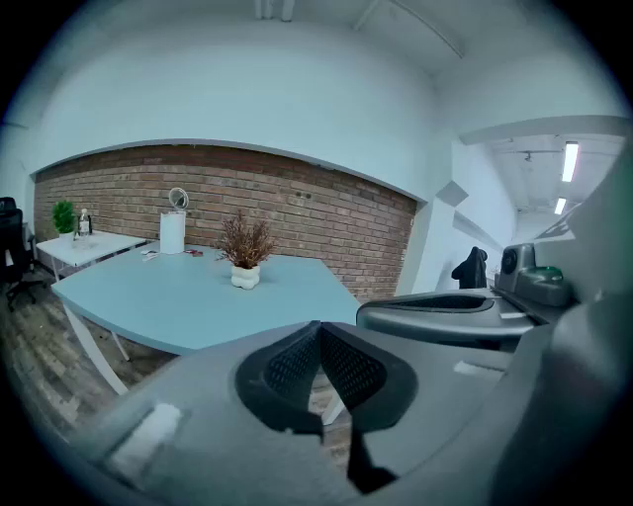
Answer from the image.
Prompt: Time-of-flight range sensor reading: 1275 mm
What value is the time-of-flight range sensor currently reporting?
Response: The time-of-flight range sensor is reporting 1275 mm.

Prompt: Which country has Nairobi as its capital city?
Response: Kenya

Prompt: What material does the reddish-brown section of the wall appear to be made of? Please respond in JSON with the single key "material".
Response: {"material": "brick"}

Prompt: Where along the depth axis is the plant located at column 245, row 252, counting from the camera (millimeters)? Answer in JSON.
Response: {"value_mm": 453}

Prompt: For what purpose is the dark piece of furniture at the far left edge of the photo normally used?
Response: It is normally used for sitting on.

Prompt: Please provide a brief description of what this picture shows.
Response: The picture shows a wide-angle view of a room with a light blue table bearing a few objects, a white table and a dark chair to the left, a brick wall section behind, and parts of a grey robotic device in the foreground.

